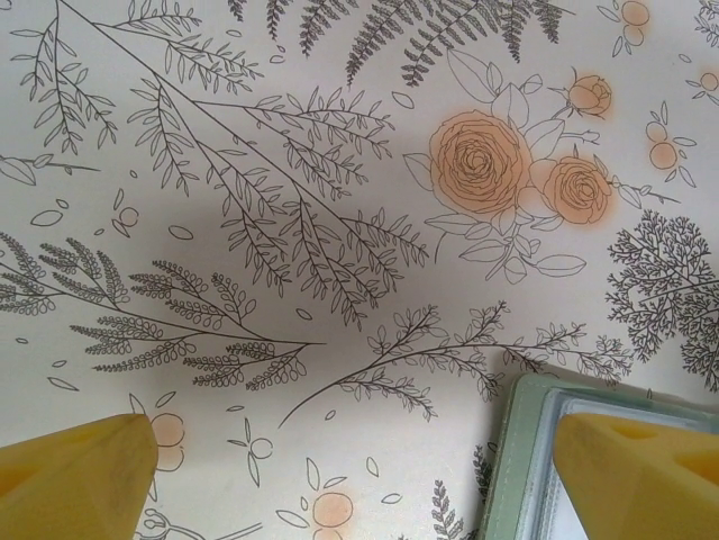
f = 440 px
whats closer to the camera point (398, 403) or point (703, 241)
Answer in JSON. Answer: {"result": "point (398, 403)"}
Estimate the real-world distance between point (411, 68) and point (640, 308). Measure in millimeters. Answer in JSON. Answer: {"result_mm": 126}
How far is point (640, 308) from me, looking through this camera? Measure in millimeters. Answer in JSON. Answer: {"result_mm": 167}
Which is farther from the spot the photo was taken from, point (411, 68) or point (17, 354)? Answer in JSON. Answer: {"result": "point (411, 68)"}
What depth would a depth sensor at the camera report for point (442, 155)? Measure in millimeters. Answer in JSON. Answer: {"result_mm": 159}
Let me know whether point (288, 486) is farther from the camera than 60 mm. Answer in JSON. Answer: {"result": true}
